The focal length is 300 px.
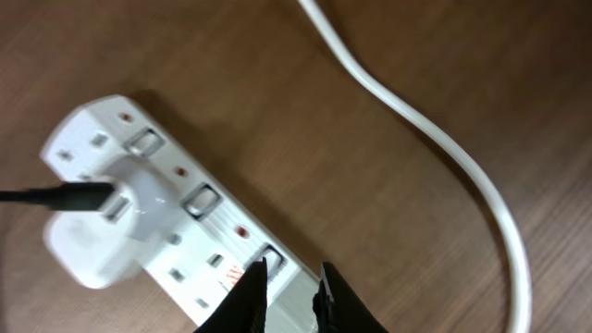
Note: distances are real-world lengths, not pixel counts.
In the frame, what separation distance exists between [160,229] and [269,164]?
0.08 meters

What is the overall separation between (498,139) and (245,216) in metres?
0.17

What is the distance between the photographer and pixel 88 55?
0.749 ft

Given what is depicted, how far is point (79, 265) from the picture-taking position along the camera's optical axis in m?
0.15

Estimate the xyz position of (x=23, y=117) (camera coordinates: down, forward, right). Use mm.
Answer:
(-37, 229, -208)

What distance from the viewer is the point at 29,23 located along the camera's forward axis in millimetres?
238

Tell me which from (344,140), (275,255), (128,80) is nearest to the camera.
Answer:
(275,255)

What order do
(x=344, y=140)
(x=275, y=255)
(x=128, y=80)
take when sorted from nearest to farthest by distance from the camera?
(x=275, y=255)
(x=344, y=140)
(x=128, y=80)

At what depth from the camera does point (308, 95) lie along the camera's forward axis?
0.20 meters

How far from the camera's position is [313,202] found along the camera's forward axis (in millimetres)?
197

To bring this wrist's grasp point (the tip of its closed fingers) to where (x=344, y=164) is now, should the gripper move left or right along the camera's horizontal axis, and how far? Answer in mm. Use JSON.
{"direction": "right", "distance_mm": 34}

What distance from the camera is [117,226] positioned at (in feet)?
0.49

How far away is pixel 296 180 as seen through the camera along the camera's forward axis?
0.653ft

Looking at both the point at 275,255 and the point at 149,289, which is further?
the point at 149,289

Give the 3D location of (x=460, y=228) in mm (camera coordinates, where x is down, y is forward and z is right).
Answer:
(39, 184, 103)

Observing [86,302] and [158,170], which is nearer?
[158,170]

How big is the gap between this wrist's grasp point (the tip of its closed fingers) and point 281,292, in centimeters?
8.6

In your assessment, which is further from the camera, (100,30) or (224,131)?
(100,30)

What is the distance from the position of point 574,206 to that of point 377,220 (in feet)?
0.38

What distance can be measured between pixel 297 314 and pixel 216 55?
0.18 m

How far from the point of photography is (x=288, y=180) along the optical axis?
20.0 centimetres

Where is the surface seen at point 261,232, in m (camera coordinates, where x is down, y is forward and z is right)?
(0.040, 0.179, -0.019)

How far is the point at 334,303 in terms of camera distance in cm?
6.7

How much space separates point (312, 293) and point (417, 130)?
0.12 m

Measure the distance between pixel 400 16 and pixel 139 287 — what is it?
257mm

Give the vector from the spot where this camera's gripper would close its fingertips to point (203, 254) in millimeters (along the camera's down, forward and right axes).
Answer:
(17, 79, -52)

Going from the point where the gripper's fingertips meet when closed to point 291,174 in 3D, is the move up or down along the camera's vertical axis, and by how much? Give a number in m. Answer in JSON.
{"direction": "up", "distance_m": 0.029}
